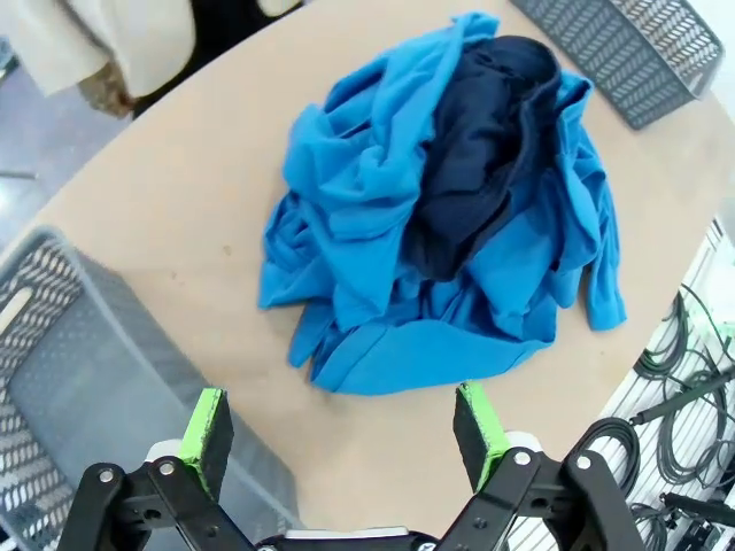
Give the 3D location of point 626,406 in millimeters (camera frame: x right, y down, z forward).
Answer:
(427, 212, 572)

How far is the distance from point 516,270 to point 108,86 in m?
0.581

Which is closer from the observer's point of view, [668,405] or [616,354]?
[616,354]

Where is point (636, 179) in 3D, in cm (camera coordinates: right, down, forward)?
(35.7, -13.1, 46.1)

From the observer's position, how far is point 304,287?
0.322 meters

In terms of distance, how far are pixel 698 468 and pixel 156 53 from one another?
1.184 meters

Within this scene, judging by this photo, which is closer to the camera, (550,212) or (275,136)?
(550,212)

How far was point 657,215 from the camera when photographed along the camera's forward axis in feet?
1.508

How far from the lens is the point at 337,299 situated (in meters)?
0.282

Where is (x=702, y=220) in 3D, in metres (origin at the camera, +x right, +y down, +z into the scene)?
(0.500, -0.086, 0.474)

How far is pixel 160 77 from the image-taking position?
0.505 m

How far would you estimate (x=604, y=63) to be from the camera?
1.415ft

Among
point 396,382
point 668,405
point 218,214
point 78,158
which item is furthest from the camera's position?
point 78,158

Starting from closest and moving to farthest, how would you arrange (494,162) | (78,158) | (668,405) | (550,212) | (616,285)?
(494,162) → (550,212) → (616,285) → (668,405) → (78,158)

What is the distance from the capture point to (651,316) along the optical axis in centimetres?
43.9

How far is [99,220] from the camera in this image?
366 millimetres

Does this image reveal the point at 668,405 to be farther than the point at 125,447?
Yes

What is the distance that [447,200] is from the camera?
257 millimetres

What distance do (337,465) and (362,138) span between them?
290mm

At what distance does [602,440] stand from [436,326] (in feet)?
1.491

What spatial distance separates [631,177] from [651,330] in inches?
7.84

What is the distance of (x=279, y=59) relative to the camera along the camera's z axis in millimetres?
414

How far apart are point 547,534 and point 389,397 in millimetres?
414
